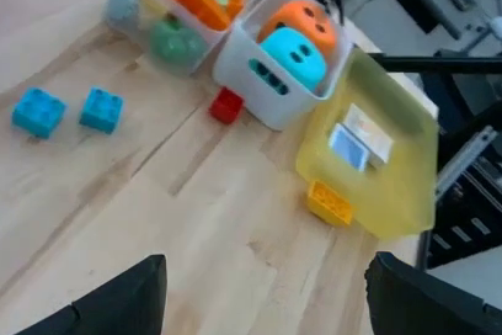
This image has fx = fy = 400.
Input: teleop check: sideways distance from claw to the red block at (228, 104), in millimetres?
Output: 14 to the left
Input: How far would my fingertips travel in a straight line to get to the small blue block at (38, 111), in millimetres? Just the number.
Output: 298
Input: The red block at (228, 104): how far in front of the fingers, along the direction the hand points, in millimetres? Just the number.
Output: 378
